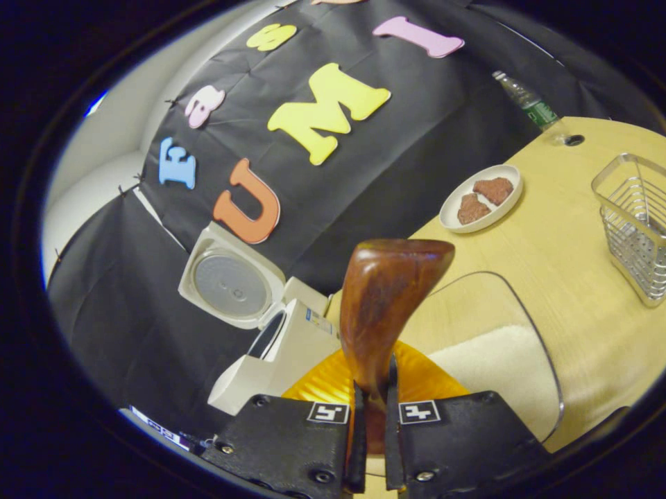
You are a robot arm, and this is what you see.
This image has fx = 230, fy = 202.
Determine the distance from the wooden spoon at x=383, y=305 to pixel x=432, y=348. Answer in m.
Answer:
0.239 metres.
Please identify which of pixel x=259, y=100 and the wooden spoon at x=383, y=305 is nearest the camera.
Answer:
The wooden spoon at x=383, y=305.
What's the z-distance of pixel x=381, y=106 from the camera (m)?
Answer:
0.518 metres.
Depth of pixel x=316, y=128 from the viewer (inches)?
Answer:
24.5 inches.
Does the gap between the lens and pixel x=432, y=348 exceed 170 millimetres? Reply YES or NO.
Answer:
YES.
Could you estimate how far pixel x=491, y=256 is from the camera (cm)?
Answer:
27.3 centimetres.
